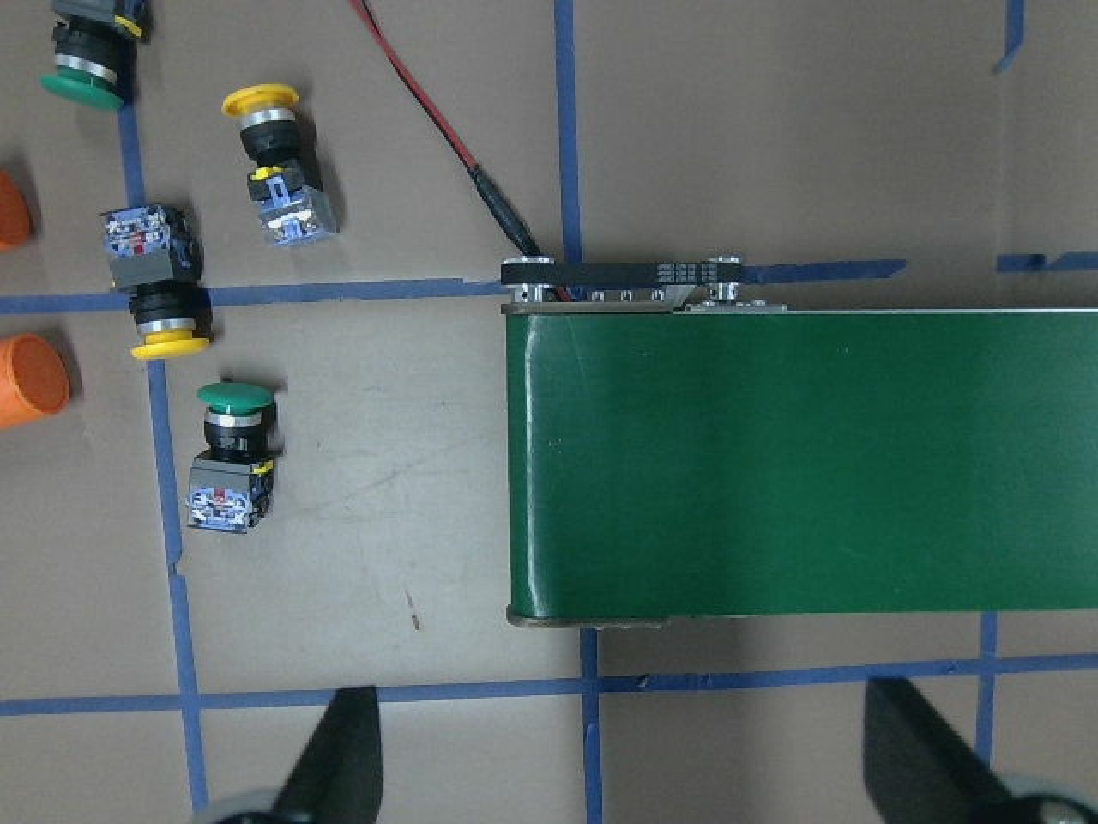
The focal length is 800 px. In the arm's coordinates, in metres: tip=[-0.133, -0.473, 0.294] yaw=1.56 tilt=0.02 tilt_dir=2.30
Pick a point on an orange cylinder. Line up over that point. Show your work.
Orange cylinder: at (31, 369)
Spot straight below the gripper: (574, 488)
Error right in the image ≈ -0.287 m
Error up in the image ≈ 0.061 m
Image right, in the arm's axes = (cos(yaw), sin(yaw)) = (cos(1.56), sin(1.56)) = (0.011, 1.000)
Image up, in the arm's axes = (-sin(yaw), cos(yaw)) = (-1.000, 0.011)
Move = error right × image right + error up × image up = -0.287 × (0.011, 1.000) + 0.061 × (-1.000, 0.011) = (-0.064, -0.286) m
Target = tip + move = (-0.133, -0.473) + (-0.064, -0.286) = (-0.197, -0.759) m
Distance to move = √((-0.064)² + (-0.286)²) = 0.293 m
Lined up already (within 0.02 m)? 0.293 ≥ 0.02, so no
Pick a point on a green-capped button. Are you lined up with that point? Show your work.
Green-capped button: at (230, 399)
Spot straight below the gripper: (574, 488)
Error right in the image ≈ -0.180 m
Error up in the image ≈ 0.043 m
Image right, in the arm's axes = (cos(yaw), sin(yaw)) = (cos(1.56), sin(1.56)) = (0.011, 1.000)
Image up, in the arm's axes = (-sin(yaw), cos(yaw)) = (-1.000, 0.011)
Move = error right × image right + error up × image up = -0.180 × (0.011, 1.000) + 0.043 × (-1.000, 0.011) = (-0.045, -0.180) m
Target = tip + move = (-0.133, -0.473) + (-0.045, -0.180) = (-0.178, -0.653) m
Distance to move = √((-0.045)² + (-0.180)²) = 0.186 m
Lined up (within 0.02 m)? 0.186 ≥ 0.02, so no
